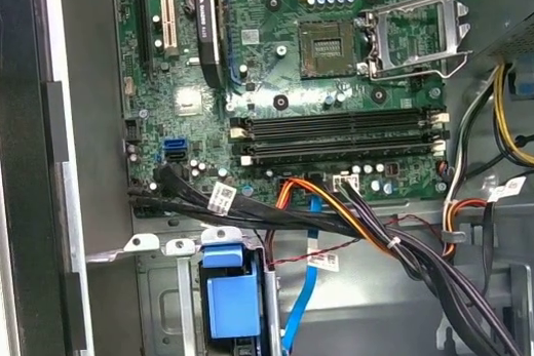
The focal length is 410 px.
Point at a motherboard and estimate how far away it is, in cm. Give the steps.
Position in the image: (251, 93)
Edges: (122, 95), (443, 95)
Size in pixels = 443 - 122 = 321 px
Real size ≈ 24.5 cm
Depth = focal length * real size / size in pixels = 410 * 24.5 / 321 = 31.3 cm
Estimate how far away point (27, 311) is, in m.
0.16
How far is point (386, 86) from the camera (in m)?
0.31
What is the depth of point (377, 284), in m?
0.34
